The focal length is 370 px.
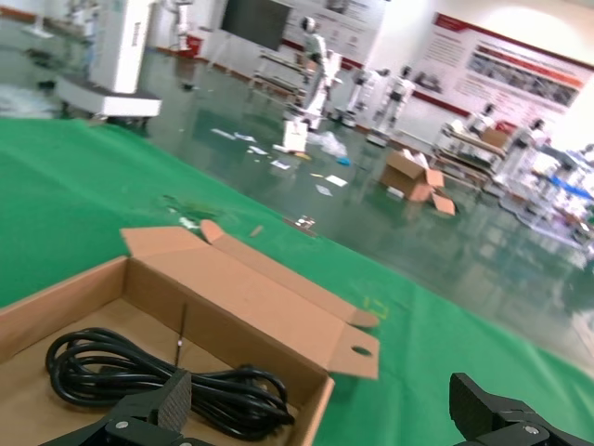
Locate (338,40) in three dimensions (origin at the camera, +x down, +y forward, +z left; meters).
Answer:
(-3.040, 5.944, -0.646)

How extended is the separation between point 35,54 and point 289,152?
9.083 ft

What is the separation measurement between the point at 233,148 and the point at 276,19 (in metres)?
3.434

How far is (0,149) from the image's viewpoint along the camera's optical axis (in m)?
0.551

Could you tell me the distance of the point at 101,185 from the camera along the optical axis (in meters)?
0.573

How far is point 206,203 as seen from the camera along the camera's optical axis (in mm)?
653

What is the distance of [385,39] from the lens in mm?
5730

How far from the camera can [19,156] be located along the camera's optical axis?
0.554m

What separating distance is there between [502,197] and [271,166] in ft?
13.119

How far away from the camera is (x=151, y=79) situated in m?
4.655

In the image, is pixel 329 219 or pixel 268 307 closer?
pixel 268 307

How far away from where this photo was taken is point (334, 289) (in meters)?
0.563

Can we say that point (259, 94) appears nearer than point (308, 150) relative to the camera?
No

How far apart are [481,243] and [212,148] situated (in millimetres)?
2885

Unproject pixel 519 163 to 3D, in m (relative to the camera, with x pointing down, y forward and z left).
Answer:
(-0.944, 5.456, -3.334)

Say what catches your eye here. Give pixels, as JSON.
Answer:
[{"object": "cord", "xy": [140, 371]}]

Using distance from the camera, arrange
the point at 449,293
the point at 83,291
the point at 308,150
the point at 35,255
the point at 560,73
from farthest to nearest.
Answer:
the point at 560,73
the point at 308,150
the point at 449,293
the point at 35,255
the point at 83,291

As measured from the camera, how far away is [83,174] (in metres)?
0.582
